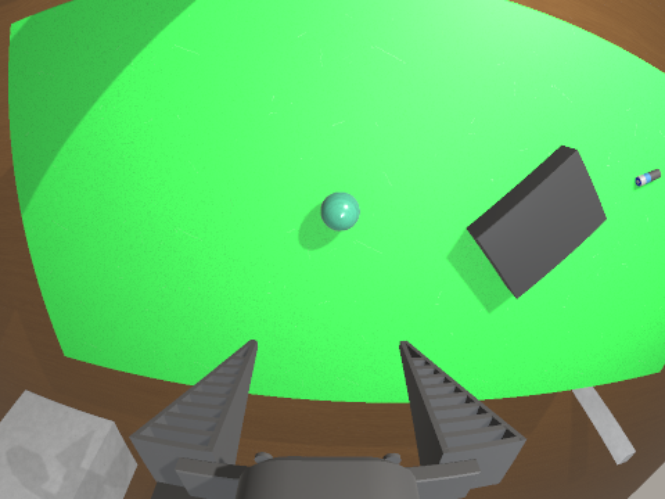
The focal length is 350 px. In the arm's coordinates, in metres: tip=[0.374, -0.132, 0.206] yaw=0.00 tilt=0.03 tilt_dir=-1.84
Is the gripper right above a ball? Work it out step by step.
Ball: at (340, 211)
Spot straight below the gripper: (330, 219)
Offset right in the image ≈ 0.008 m
Offset up in the image ≈ 0.009 m
Image right, in the arm's axes = (cos(yaw), sin(yaw)) = (cos(0.00), sin(0.00)) = (1.000, 0.000)
Image up, in the arm's axes = (-sin(yaw), cos(yaw)) = (0.000, 1.000)
Move = offset right * image right + offset up * image up = 0.008 * (1.000, 0.000) + 0.009 * (0.000, 1.000) = (0.008, 0.009) m
New position = tip + move = (0.374, -0.132) + (0.008, 0.009) = (0.382, -0.123) m
Length of the move = sqrt(0.008^2 + 0.009^2) = 0.012 m
Lined up (within 0.02 m)? 0.012 < 0.02, so yes
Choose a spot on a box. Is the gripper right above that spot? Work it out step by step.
Box: at (539, 221)
Spot straight below the gripper: (330, 219)
Offset right in the image ≈ 0.230 m
Offset up in the image ≈ 0.002 m
Image right, in the arm's axes = (cos(yaw), sin(yaw)) = (cos(0.00), sin(0.00)) = (1.000, 0.000)
Image up, in the arm's axes = (-sin(yaw), cos(yaw)) = (0.000, 1.000)
Move = offset right * image right + offset up * image up = 0.230 * (1.000, 0.000) + 0.002 * (0.000, 1.000) = (0.230, 0.002) m
New position = tip + move = (0.374, -0.132) + (0.230, 0.002) = (0.604, -0.130) m
Length of the move = sqrt(0.230^2 + 0.002^2) = 0.230 m
Lined up (within 0.02 m)? 0.230 >= 0.02, so no
